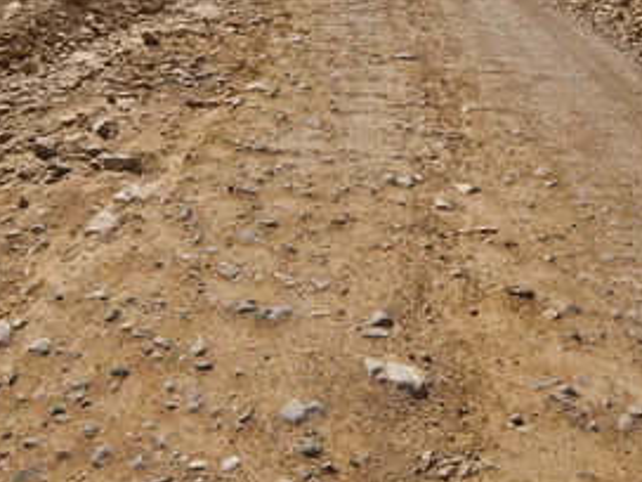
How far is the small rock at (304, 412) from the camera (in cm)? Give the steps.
Opposite edges: (279, 411), (323, 414)
True size ≈ 26.6 cm
Size in pixels = √((323 − 279)² + (414 − 411)²) = 44 px
Focal length ≈ 750 px
Distance from the camera = focal length × true size ÷ size in pixels = 750 × 26.6 ÷ 44 = 453.4 cm
